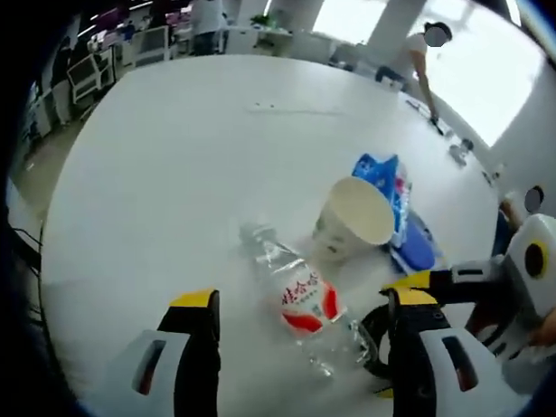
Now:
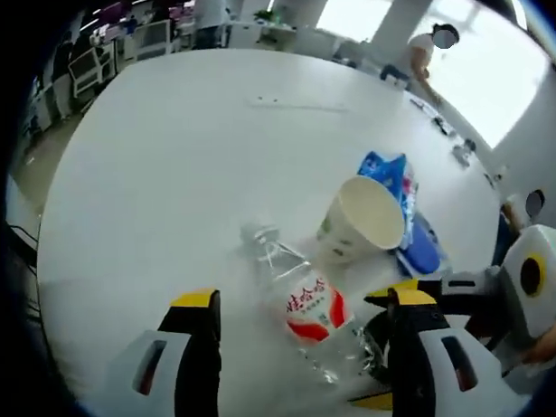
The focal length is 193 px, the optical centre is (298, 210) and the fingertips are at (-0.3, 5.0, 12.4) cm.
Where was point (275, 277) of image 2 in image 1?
[271, 272]
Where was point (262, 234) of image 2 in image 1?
[259, 233]
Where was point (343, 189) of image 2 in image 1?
[334, 189]
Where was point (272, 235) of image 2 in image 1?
[268, 234]
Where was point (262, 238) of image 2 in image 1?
[259, 236]
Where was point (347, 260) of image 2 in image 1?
[341, 258]
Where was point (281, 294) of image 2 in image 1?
[277, 288]
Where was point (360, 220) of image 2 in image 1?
[351, 218]
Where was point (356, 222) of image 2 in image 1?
[347, 221]
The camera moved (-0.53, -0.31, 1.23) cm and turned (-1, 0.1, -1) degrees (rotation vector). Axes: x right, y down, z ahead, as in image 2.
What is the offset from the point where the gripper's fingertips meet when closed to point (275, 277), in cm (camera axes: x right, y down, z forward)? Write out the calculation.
In image 1: (271, 272)
Lens distortion: small
Without the rotation = (271, 272) rotated by (1, -0.1, 1) degrees = (270, 268)
Disparity in y = 268 - 277 = -9 px, too small to triangulate
Depth ≈ 13.9 cm
Right of the camera ≈ -1.8 cm
Down from the camera ≈ 5.0 cm
Offset = (right, down, depth) - fingertips = (-1.8, 5.0, 13.9) - (-0.3, 5.0, 12.4) = (-1.5, 0.0, 1.5) cm
Between the fingers? maybe
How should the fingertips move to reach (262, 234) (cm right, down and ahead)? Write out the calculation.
In image 1: (259, 233)
Lens distortion: small
Without the rotation = (259, 233) rotated by (1, -0.1, 1) degrees = (258, 229)
Disparity in y = 229 - 234 = -5 px, too small to triangulate
Depth ≈ 16.1 cm
Right of the camera = (x - centre x) * depth / focal length = (262 - 298) * 16.1 / 193 = -3.0 cm
Down from the camera = (y - centre y) * depth / focal length = (234 - 210) * 16.1 / 193 = 2.0 cm
Offset = (right, down, depth) - fingertips = (-3.0, 2.0, 16.1) - (-0.3, 5.0, 12.4) = (-2.7, -3.0, 3.7) cm
Between the fingers? no
